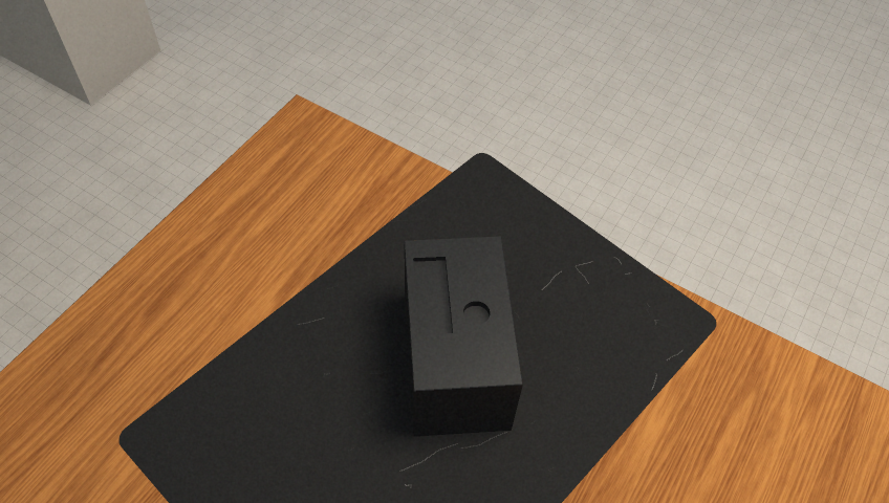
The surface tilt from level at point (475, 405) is 90 deg.
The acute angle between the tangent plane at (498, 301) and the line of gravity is 90 deg.
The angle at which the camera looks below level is 55 deg.
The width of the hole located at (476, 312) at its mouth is 2 cm.
